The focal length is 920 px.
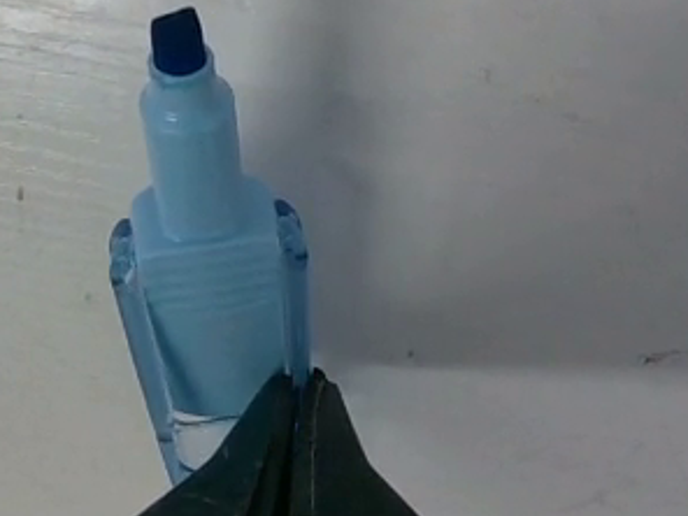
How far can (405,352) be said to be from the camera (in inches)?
6.16

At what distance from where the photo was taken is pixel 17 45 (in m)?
0.130

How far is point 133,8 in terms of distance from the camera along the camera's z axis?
0.125 meters

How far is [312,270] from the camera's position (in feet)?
0.485

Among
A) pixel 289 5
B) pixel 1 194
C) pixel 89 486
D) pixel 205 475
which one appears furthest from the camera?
pixel 89 486

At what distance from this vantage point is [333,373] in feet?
0.525

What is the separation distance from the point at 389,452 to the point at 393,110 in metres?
0.070

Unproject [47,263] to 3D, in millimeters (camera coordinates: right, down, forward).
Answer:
(-49, 1, 152)

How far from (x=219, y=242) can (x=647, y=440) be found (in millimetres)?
89

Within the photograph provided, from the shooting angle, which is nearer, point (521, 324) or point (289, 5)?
point (289, 5)

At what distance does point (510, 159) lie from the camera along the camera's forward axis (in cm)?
13.4

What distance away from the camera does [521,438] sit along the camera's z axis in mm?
166

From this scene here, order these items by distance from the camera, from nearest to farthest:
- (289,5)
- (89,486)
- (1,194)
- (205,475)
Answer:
(205,475) → (289,5) → (1,194) → (89,486)

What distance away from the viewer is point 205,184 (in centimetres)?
11.7

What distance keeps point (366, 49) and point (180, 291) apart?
0.137 ft

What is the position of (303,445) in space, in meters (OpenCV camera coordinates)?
(-0.005, 0.023, 0.113)

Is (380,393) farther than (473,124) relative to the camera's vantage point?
Yes

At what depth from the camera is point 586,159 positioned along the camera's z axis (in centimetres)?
13.3

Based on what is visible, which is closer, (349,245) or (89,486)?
(349,245)

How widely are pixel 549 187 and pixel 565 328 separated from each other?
27 mm

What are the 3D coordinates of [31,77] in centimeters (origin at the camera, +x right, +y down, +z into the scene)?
(-4.5, -2.6, 13.2)
